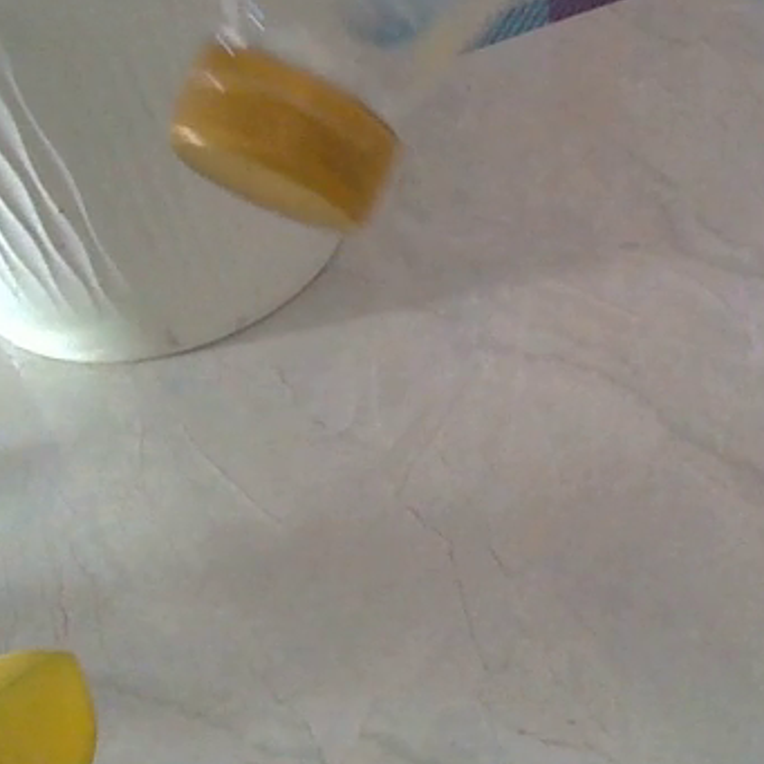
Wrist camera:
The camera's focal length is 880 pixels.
Are my finger tips less than 20 centimetres off from the brown cap? Reply YES or NO.
=> YES
